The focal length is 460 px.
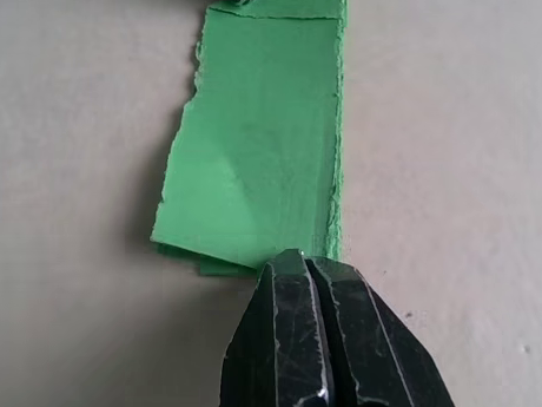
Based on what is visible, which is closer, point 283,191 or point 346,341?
point 346,341

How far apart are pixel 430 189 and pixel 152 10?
0.322 feet

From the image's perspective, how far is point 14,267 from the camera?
0.104 meters

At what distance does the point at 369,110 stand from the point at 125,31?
0.248 feet

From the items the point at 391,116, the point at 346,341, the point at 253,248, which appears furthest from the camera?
the point at 391,116

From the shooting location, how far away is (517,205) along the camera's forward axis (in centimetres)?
11.9

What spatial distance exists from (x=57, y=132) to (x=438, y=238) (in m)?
0.102

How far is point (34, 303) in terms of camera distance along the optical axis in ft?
0.330

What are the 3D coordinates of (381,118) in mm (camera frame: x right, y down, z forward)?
(30, -23, 126)

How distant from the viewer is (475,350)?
3.96 inches

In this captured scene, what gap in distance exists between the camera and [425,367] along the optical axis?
0.209 ft

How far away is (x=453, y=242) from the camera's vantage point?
0.113m

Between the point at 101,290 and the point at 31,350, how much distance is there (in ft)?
0.060

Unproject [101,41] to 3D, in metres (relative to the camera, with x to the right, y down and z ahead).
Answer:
(-0.050, -0.047, 0.136)

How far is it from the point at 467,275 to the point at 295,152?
51mm

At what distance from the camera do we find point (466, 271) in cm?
11.0

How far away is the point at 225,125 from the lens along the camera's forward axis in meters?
0.120

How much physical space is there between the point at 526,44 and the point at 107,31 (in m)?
0.131

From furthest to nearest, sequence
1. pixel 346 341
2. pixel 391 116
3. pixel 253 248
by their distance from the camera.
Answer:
pixel 391 116 > pixel 253 248 > pixel 346 341

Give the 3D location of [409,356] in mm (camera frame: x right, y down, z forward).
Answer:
(20, 22, 64)

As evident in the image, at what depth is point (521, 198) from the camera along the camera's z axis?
0.120 meters

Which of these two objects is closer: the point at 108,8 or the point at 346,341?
the point at 346,341
